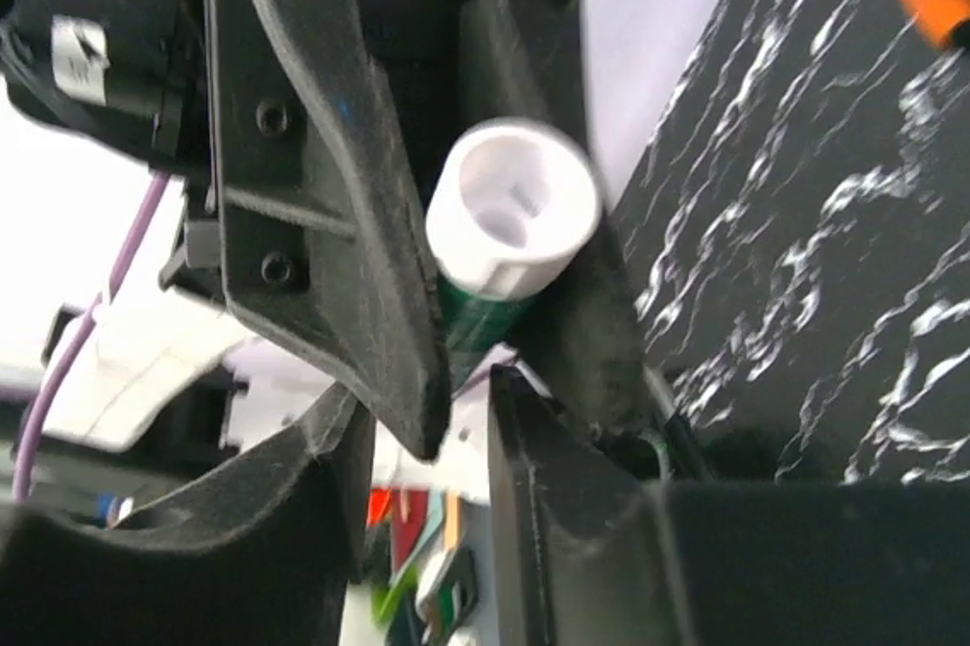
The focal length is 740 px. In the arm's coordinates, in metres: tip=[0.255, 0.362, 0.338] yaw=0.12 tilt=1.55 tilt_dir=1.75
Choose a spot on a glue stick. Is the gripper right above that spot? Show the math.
Glue stick: pixel (515, 207)
Spot straight below the gripper: (431, 379)
Error right in the image ≈ 0.060 m
Error up in the image ≈ -0.008 m (measured parallel to the ground, though from here the point appears above the landing spot)
Image right, in the arm's axes = (cos(yaw), sin(yaw)) = (cos(0.12), sin(0.12)) = (0.993, 0.120)
Image up, in the arm's axes = (-sin(yaw), cos(yaw)) = (-0.120, 0.993)
Move = error right × image right + error up × image up = 0.060 × (0.993, 0.120) + (-0.008) × (-0.120, 0.993) = (0.061, -0.001) m
Target = tip + move = (0.255, 0.362) + (0.061, -0.001) = (0.316, 0.361) m
Distance to move = √(0.061² + (-0.001)²) = 0.061 m
Lined up (within 0.02 m)? 0.061 ≥ 0.02, so no
